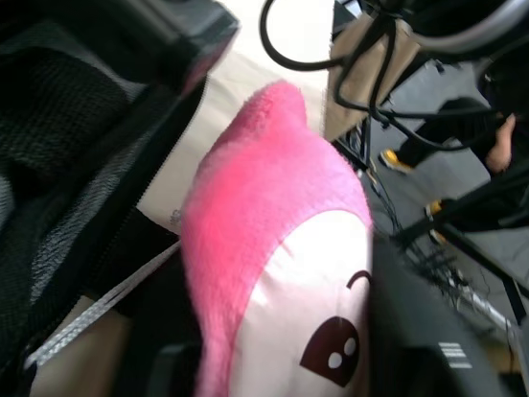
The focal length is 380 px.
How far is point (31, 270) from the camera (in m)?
0.08
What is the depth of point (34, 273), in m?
0.08
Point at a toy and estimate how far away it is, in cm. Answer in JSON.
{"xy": [270, 278], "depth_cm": 5.9}
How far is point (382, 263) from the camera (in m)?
0.07
